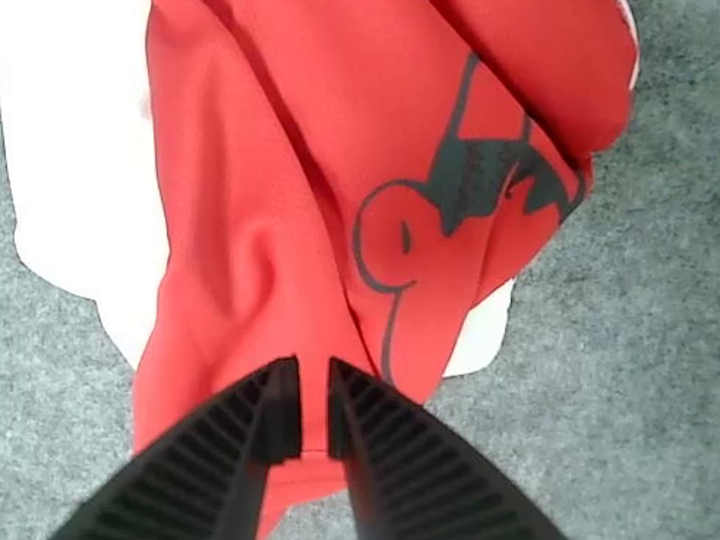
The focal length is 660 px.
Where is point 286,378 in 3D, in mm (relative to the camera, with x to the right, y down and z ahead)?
(-14, 20, 123)

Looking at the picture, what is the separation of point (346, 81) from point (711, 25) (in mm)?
137

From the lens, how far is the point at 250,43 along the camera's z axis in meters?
0.160

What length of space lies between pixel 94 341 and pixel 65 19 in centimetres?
12.0

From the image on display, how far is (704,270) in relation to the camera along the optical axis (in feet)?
0.771

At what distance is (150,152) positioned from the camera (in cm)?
17.4

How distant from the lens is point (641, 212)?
0.232 metres

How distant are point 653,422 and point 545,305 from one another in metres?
0.059

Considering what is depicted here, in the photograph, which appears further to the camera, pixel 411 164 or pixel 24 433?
pixel 24 433

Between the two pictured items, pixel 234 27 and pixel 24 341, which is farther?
pixel 24 341

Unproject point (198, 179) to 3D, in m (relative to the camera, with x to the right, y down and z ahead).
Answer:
(-0.037, -0.021, 0.151)

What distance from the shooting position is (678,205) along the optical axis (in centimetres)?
23.1

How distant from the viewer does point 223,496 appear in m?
0.091

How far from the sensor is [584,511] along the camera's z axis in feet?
0.830

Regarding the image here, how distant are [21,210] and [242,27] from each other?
0.293ft

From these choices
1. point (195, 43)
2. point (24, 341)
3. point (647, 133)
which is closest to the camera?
point (195, 43)

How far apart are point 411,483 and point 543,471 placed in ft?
0.568

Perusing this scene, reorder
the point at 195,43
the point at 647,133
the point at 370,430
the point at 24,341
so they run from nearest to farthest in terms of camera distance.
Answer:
the point at 370,430 → the point at 195,43 → the point at 647,133 → the point at 24,341

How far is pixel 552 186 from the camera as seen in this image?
7.15 inches

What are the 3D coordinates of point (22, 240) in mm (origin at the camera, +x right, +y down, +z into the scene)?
(-100, -9, 193)

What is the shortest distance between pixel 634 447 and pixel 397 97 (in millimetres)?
166

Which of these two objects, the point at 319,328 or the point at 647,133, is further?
the point at 647,133

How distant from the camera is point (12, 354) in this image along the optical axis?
253mm
